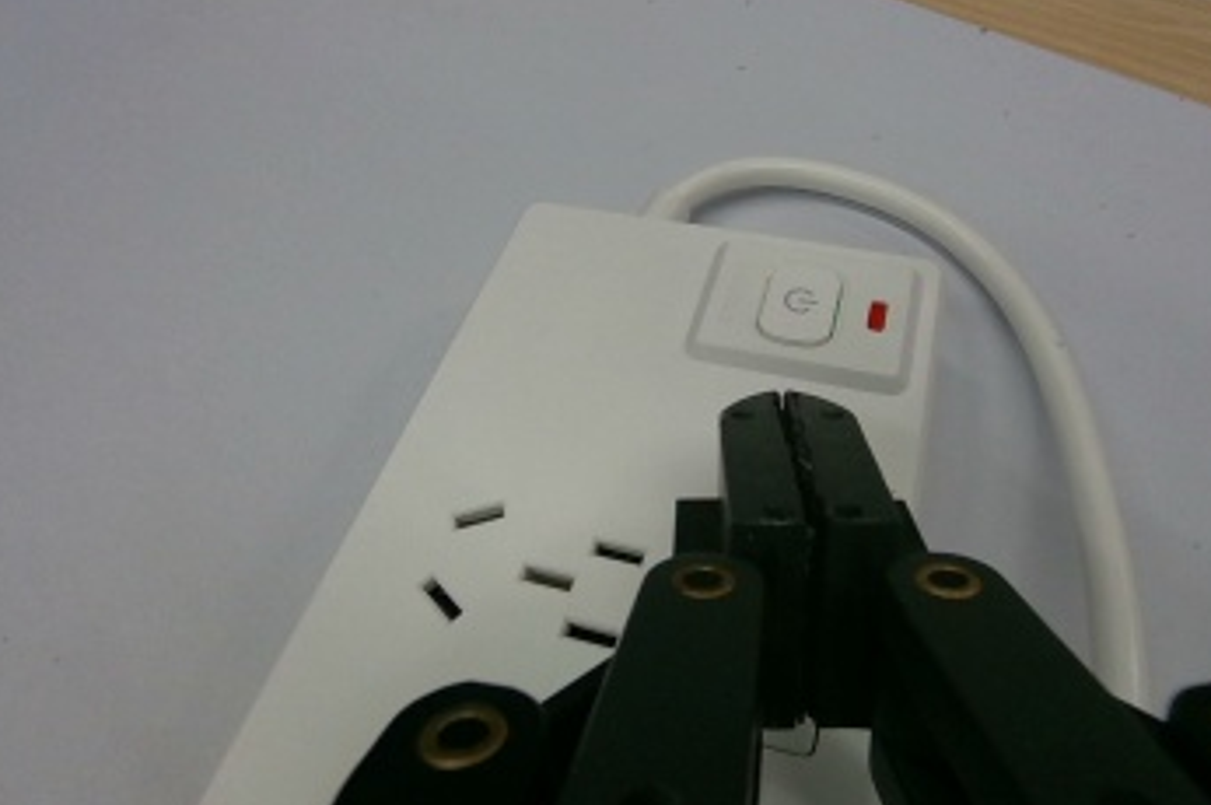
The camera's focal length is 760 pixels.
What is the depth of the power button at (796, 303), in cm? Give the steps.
True size ~ 1.2 cm
Opposite edges: (765, 298), (833, 311)
Size in the image = sqrt((833 - 765)**2 + (311 - 298)**2) = 69 px
Depth = focal length * true size / size in the image = 760 * 1.2 / 69 = 13.2 cm
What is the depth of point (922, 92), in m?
0.209
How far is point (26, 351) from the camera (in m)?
0.174
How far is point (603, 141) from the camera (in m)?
0.205
